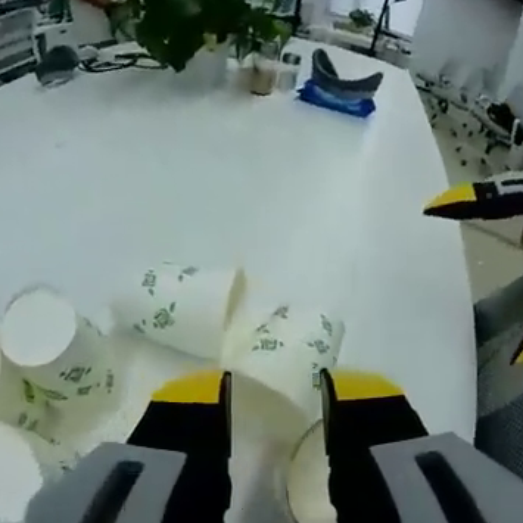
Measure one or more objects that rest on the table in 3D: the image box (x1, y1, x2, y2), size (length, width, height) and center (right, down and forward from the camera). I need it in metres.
1. white paper cup: [1, 287, 121, 408], [0.061, 0.051, 0.087], [-0.121, 0.070, 0.160] m
2. white paper cup: [112, 262, 245, 361], [0.079, 0.048, 0.074], [-0.058, 0.040, 0.207] m

